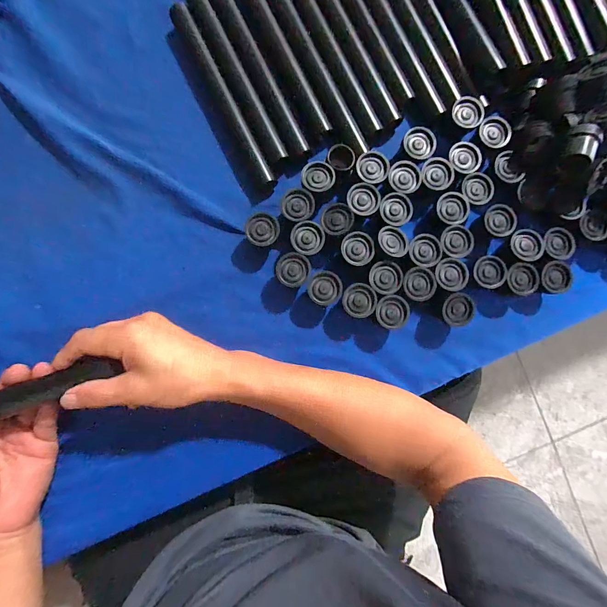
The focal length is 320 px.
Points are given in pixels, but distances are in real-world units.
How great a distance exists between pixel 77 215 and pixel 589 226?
0.550 metres

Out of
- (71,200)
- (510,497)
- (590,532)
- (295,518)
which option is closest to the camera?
(510,497)

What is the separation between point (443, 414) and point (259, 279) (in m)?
0.229

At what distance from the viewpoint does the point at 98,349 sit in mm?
260

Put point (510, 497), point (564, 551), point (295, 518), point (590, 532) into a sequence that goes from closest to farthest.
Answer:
point (564, 551) → point (510, 497) → point (295, 518) → point (590, 532)

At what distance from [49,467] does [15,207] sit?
0.870 ft

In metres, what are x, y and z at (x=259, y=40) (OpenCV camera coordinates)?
(-0.049, -0.291, 0.358)

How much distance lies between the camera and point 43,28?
34.9 cm

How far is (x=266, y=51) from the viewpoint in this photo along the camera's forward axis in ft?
1.174

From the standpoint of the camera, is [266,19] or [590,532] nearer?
[266,19]

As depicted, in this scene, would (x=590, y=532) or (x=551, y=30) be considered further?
(x=590, y=532)

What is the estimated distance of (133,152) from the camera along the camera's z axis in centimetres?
34.9

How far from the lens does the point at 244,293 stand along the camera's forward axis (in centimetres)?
35.7

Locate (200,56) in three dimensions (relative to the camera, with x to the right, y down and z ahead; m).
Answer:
(-0.114, -0.271, 0.356)

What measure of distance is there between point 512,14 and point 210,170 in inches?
14.60

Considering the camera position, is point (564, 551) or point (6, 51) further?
point (6, 51)

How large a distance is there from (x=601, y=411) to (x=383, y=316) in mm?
1192

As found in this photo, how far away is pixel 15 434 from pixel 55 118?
0.318 meters

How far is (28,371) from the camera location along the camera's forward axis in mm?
281

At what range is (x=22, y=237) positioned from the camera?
0.340 m

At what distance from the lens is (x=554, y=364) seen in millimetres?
1066

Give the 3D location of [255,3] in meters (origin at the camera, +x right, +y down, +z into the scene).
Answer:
(-0.053, -0.331, 0.358)

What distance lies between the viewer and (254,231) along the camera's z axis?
1.093 feet
